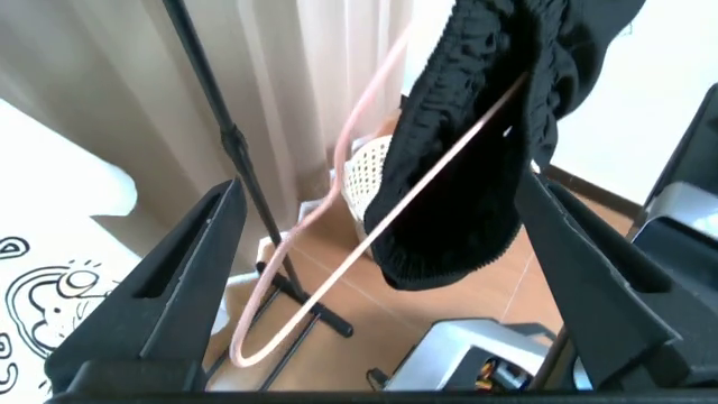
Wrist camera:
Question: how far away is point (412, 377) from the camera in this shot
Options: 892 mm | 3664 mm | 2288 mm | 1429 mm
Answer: 892 mm

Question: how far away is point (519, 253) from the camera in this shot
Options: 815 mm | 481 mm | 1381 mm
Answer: 1381 mm

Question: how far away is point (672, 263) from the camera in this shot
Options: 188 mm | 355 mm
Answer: 355 mm

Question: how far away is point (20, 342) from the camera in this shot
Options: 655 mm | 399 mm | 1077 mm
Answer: 399 mm

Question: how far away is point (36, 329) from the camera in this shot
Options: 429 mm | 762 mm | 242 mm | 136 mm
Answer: 429 mm

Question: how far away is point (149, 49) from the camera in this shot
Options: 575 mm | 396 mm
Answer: 575 mm

